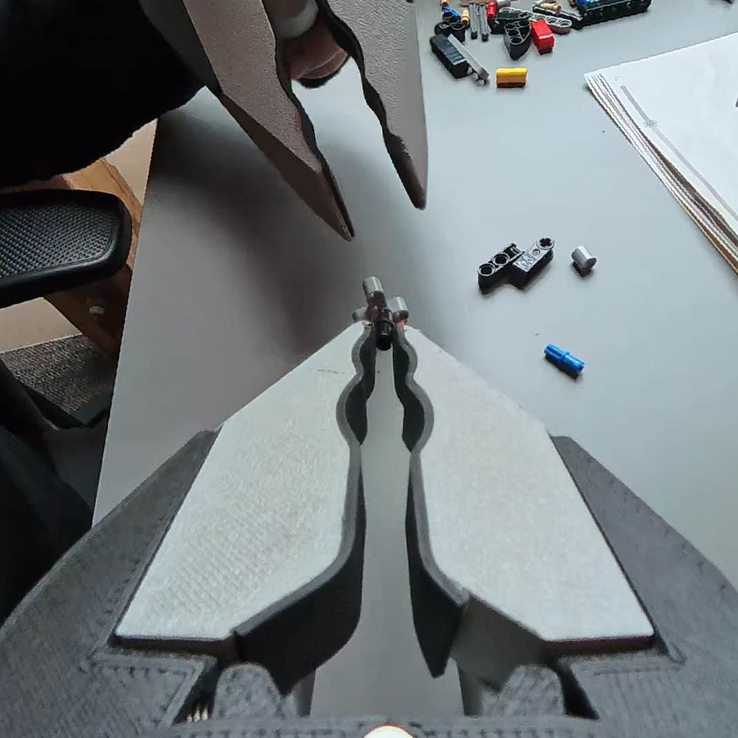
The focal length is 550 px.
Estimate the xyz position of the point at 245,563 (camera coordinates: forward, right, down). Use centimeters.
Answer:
(7.3, -1.6, 2.6)

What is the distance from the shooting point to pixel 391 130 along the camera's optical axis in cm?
18.7

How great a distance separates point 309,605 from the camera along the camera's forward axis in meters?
0.068

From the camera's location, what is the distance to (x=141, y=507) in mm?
82

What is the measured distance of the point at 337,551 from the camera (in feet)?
0.242

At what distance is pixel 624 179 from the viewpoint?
25.5 cm

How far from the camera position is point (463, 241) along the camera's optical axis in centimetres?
25.4

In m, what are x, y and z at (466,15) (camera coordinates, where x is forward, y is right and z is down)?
(0.346, 0.061, -0.217)

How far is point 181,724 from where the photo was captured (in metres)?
0.056

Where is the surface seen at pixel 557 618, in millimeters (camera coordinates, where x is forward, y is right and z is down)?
(65, 23, 30)

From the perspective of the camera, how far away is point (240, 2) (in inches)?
7.48

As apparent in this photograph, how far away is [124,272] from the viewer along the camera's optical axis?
1.023 m
